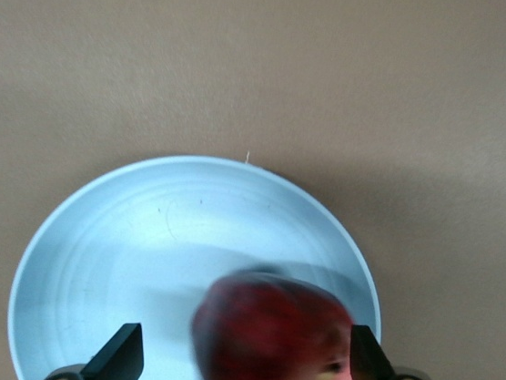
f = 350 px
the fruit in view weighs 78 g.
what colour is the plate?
the plate is light blue.
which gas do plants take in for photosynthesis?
carbon dioxide
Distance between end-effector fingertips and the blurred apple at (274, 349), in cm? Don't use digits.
Two centimetres
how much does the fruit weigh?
it weighs 78 g.
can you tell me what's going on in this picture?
a dark red fruit that looks like an apple is over a light blue plate on a plain brownish surface. two black gripper fingers poke in at the bottom, one of them right beside the fruit.
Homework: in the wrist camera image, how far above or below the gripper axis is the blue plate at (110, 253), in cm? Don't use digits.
Up by four centimetres
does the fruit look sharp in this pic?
no, the fruit looks pretty blurry.
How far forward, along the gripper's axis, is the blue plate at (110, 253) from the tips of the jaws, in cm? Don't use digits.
Three centimetres
